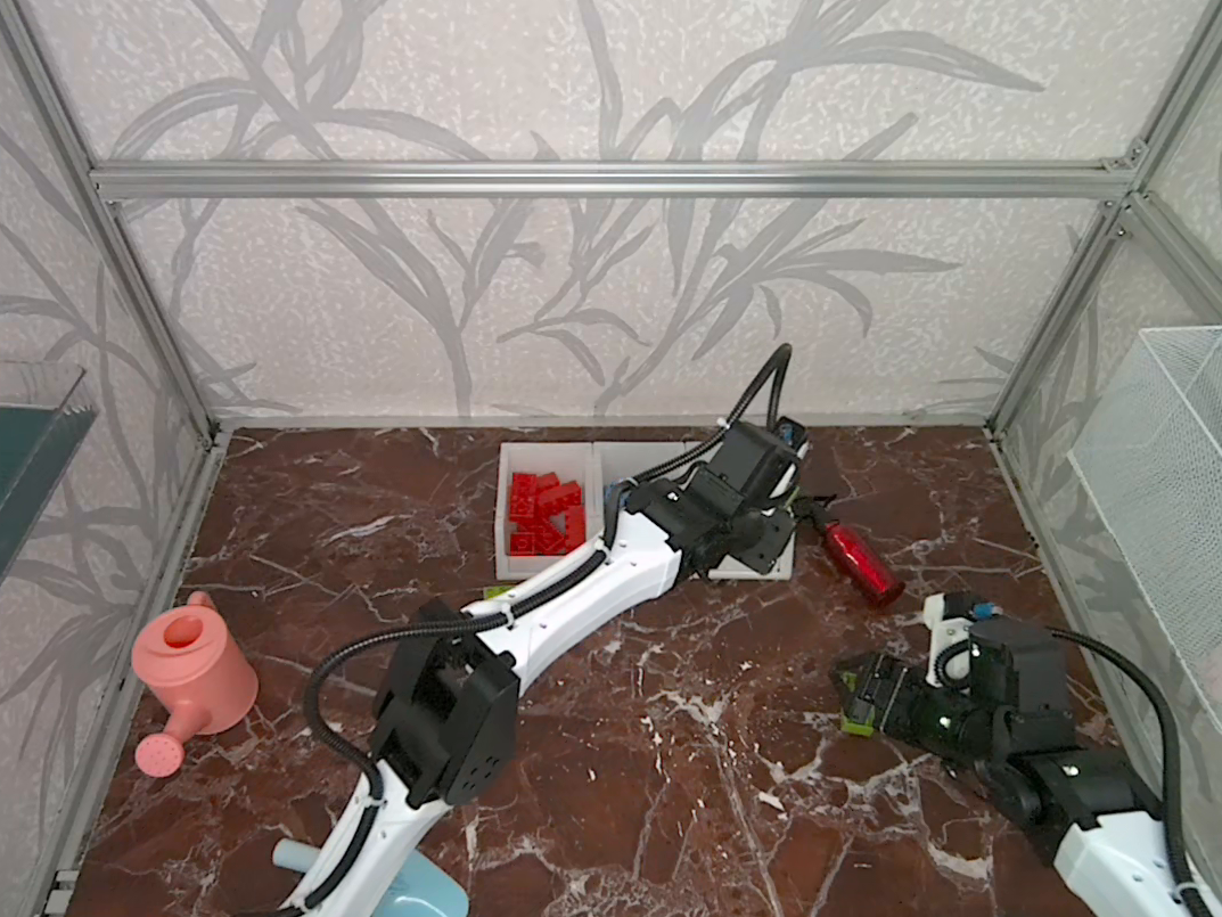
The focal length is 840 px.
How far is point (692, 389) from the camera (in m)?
1.234
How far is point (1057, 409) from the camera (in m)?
1.158
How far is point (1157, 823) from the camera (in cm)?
53.9
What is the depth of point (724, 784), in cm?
89.5
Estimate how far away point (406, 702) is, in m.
0.594
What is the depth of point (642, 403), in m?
1.244
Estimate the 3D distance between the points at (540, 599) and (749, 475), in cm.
22.7
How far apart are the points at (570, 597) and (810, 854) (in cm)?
44.6
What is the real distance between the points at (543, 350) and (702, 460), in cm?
49.4
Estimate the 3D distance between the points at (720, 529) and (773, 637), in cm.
37.2
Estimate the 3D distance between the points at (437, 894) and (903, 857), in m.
0.468
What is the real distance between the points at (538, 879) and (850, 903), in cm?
30.6
